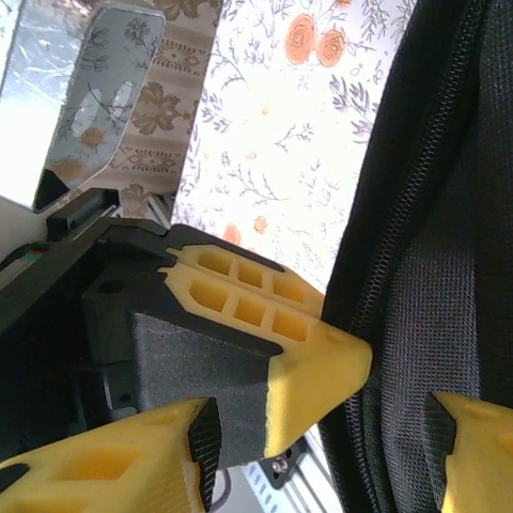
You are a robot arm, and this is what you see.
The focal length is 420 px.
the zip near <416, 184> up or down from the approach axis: Up.
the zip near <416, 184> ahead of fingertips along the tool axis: 4.2 centimeters.
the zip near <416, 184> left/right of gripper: Right.
